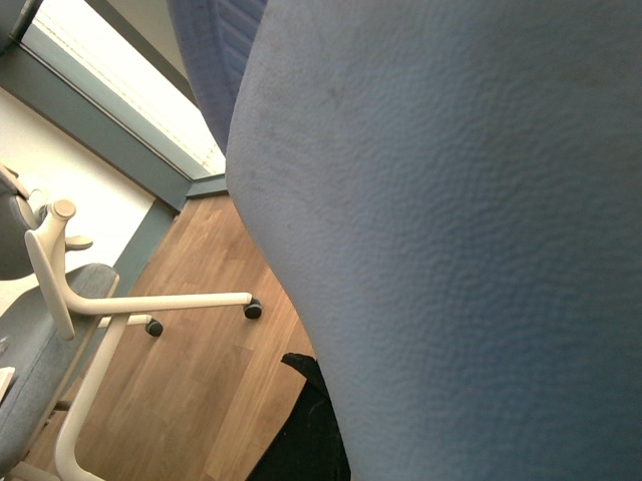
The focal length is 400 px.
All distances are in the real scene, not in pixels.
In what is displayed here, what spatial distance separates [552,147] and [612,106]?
12 mm

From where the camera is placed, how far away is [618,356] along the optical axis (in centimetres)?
6.1

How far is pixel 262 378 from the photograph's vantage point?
3.023 ft

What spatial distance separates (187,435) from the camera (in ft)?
3.124

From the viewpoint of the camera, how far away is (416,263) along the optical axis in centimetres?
7.8

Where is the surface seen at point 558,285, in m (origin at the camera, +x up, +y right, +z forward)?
(-0.006, 0.039, 0.066)

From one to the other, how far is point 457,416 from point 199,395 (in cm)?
105.8

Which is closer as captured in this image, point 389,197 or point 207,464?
point 389,197

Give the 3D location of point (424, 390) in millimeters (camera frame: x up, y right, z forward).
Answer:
(-27, 20, 76)

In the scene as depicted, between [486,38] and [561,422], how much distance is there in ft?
0.218

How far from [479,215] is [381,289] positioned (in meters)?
0.024

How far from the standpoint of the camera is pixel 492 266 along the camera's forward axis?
0.231 feet

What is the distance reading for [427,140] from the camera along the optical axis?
0.078 metres

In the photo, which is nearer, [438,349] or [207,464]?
[438,349]

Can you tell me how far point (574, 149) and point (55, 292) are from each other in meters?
0.720

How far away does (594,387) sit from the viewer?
62 mm

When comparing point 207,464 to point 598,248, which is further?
point 207,464

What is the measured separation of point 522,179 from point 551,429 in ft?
0.137

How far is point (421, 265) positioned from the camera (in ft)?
0.254

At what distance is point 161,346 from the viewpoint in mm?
1236

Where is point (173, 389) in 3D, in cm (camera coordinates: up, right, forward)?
(-39.0, -40.3, 108.8)
